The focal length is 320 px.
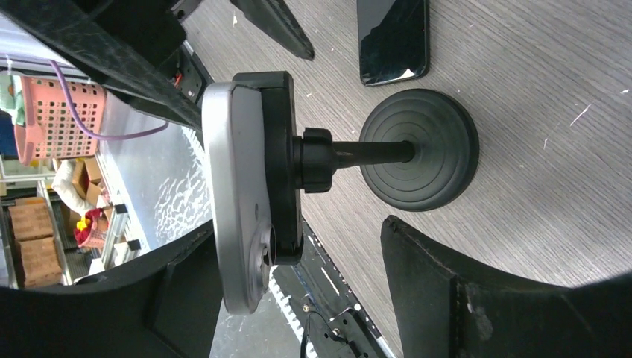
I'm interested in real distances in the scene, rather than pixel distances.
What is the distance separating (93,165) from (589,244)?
12.777 ft

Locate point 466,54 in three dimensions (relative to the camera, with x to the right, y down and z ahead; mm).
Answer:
(128, -107, 265)

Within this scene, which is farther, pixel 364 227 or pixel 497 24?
pixel 364 227

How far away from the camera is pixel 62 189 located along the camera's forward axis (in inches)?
125.57

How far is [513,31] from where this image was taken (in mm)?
242

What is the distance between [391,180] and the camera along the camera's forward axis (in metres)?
0.311

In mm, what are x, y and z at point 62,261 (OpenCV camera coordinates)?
(-2598, 815, 3312)

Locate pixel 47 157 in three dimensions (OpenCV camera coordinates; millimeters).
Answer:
(-741, -70, 892)

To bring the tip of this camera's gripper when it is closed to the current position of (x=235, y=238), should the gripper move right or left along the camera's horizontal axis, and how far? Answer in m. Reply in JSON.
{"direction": "left", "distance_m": 0.018}

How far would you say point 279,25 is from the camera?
0.179 meters

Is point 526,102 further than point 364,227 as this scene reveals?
No

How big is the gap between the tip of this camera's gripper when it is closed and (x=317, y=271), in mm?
272

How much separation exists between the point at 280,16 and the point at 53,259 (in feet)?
13.636

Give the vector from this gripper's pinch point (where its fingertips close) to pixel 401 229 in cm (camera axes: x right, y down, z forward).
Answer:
(3.7, -0.1, -2.8)

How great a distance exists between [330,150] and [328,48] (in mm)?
259

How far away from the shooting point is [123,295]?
6.4 centimetres

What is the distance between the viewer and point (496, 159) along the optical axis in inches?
10.16

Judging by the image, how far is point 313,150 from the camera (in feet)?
0.452

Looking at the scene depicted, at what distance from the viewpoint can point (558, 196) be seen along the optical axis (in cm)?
23.3

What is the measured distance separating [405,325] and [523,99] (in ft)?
0.699

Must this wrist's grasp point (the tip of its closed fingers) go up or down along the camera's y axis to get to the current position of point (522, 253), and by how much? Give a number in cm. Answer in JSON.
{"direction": "down", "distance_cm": 3.8}

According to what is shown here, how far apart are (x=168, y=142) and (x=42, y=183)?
4.420m

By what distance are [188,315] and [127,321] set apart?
0.033 meters

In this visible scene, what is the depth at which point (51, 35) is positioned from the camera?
13.1 centimetres

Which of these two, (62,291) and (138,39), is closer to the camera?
(62,291)

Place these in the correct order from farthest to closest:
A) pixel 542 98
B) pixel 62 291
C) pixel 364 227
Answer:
1. pixel 364 227
2. pixel 542 98
3. pixel 62 291

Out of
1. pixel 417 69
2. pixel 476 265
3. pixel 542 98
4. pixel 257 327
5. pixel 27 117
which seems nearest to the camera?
pixel 476 265
